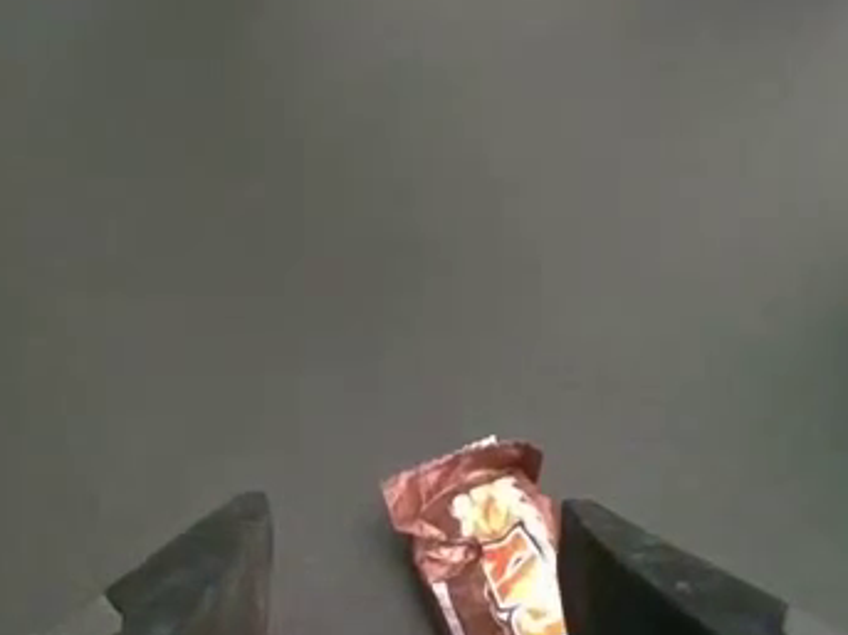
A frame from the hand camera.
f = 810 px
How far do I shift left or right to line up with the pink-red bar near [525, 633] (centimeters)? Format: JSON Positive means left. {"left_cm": -2.7}
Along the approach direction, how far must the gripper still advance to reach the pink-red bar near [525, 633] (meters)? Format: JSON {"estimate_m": 0.049}
